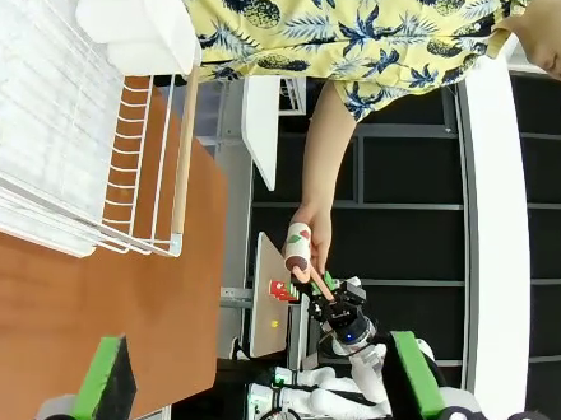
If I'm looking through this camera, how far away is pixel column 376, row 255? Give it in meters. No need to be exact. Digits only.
3.2
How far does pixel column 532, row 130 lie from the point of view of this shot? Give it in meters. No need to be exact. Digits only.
3.2
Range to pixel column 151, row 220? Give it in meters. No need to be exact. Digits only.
0.8
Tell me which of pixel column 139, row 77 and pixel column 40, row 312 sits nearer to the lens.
pixel column 40, row 312
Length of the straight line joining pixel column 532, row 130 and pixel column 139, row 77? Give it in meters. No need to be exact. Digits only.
3.3
